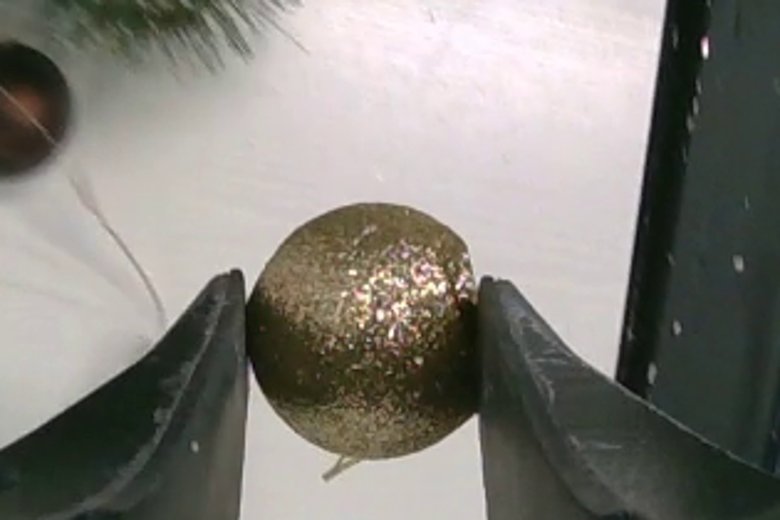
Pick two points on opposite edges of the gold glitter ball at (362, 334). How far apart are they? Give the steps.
True size ≈ 3.7 cm
Edge pixels: (355, 207), (369, 459)
Size in the image = √((369 − 355)² + (459 − 207)²) = 252 px
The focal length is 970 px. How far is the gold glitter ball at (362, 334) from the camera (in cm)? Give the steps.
Depth = focal length × true size ÷ size in the image = 970 × 3.7 ÷ 252 = 14.2 cm
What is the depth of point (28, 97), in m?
0.316
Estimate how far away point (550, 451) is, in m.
0.083
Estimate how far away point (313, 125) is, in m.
0.370
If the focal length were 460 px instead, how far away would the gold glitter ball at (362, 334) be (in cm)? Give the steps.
Depth = focal length × true size ÷ size in the image = 460 × 3.7 ÷ 252 = 6.8 cm
